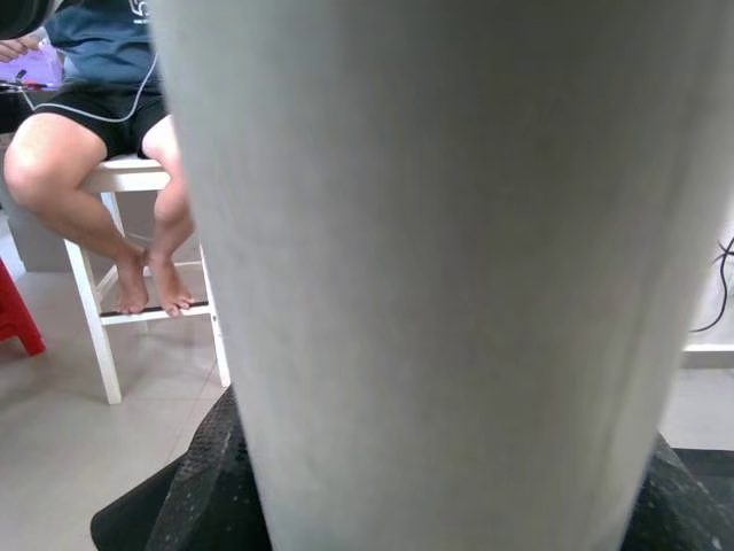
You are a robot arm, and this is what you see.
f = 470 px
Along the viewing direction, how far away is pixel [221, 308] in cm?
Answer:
approximately 6.1 centimetres
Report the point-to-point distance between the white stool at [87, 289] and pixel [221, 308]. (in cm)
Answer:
approximately 123.6 centimetres
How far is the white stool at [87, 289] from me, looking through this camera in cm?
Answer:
approximately 111.1 centimetres
